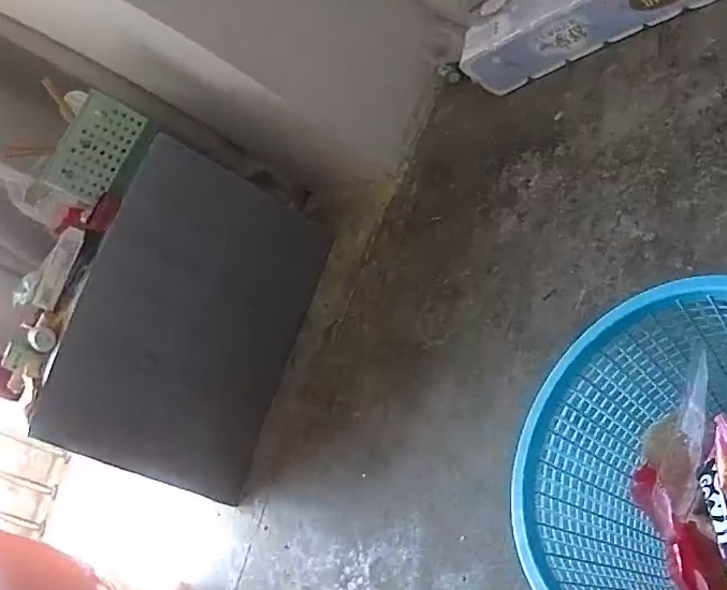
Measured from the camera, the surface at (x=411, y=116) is 125.1 centimetres away.
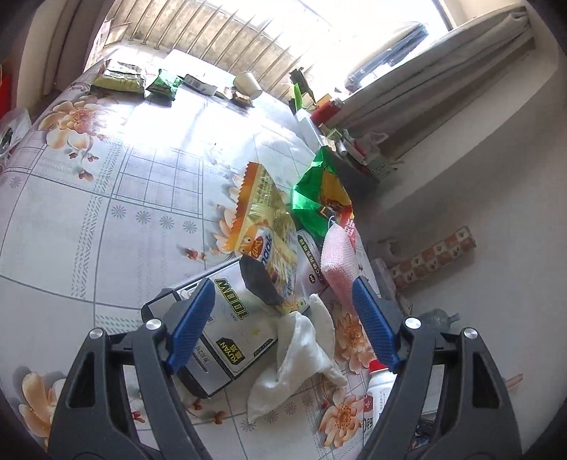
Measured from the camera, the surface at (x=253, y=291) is 16.3 centimetres away.
